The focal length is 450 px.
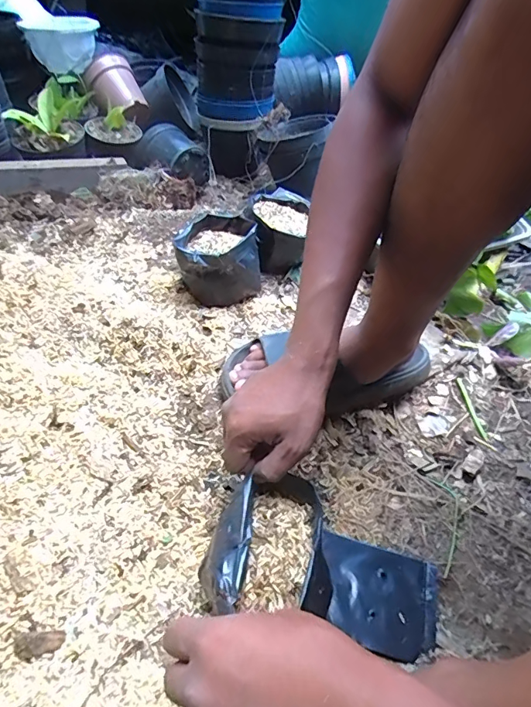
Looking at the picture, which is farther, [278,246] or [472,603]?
[278,246]

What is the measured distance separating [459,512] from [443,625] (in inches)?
4.90

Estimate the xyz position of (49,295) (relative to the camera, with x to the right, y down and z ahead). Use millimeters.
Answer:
(-267, -71, 554)

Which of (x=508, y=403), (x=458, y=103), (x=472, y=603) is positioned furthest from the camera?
(x=508, y=403)

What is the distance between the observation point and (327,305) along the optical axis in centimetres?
38.1

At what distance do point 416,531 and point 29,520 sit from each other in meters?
0.384

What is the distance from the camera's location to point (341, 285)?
384 mm

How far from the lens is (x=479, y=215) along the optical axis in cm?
31.7

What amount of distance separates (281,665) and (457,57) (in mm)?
353

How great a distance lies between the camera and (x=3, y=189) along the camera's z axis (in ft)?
2.850

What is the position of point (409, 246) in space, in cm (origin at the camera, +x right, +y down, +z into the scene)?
(12.4, -9.3, 38.6)

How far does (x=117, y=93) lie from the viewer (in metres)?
1.079

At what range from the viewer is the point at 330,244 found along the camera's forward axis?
1.265 ft

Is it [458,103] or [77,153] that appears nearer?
[458,103]

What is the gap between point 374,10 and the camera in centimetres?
118.9

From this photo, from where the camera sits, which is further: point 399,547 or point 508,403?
point 508,403

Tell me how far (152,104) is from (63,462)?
101.7 centimetres

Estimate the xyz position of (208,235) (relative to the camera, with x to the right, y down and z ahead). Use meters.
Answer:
(-0.084, -0.174, 0.658)

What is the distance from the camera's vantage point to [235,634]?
9.64 inches

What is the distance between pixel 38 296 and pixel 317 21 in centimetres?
117.9

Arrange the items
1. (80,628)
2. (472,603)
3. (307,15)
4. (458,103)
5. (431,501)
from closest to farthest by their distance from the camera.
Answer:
(458,103), (80,628), (472,603), (431,501), (307,15)

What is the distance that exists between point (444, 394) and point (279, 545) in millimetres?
374

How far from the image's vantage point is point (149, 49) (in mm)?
1507
